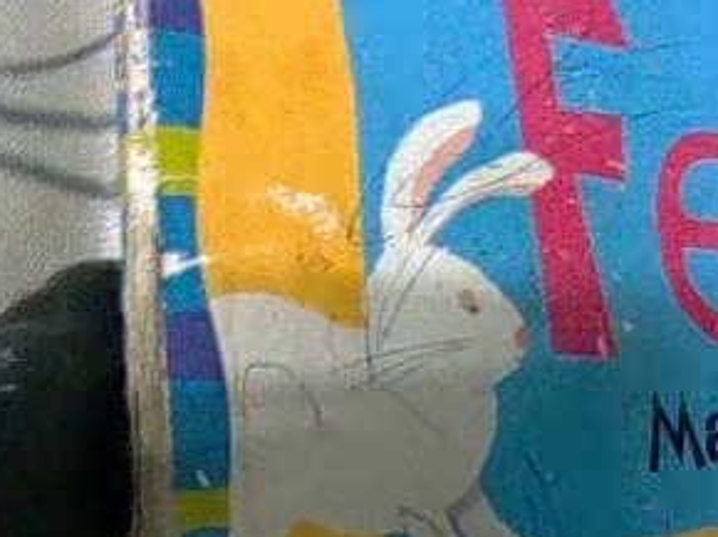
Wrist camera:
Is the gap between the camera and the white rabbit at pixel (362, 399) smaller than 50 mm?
No.
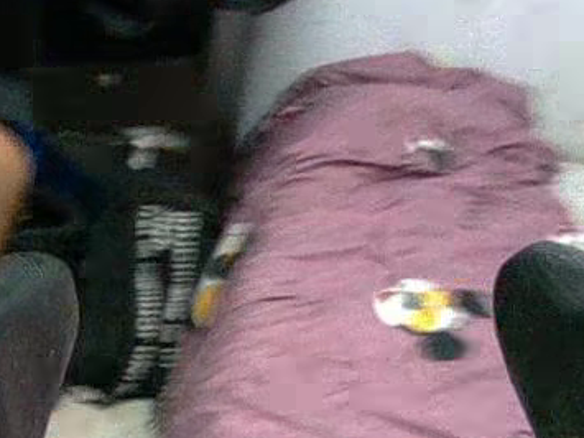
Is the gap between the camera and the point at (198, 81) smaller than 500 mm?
No.
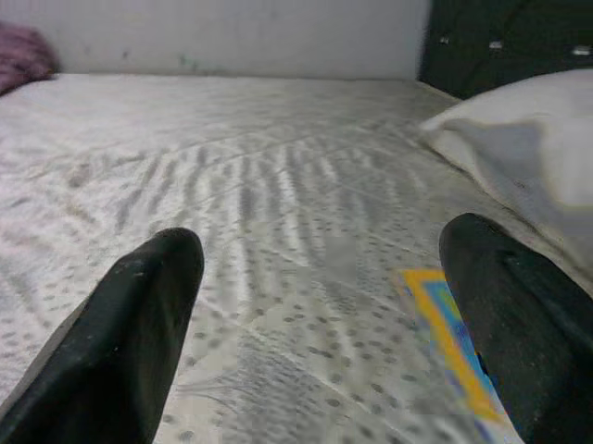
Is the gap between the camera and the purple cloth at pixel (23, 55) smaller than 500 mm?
No.
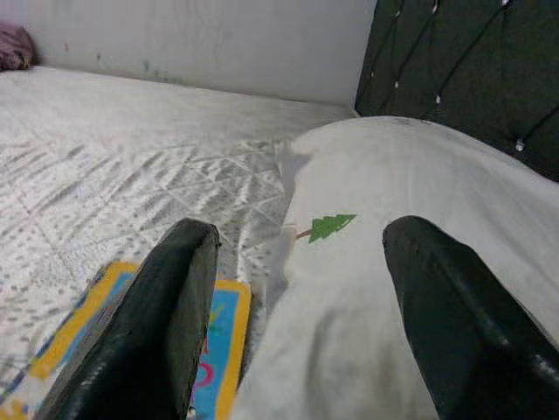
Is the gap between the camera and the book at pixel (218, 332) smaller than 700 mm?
Yes.
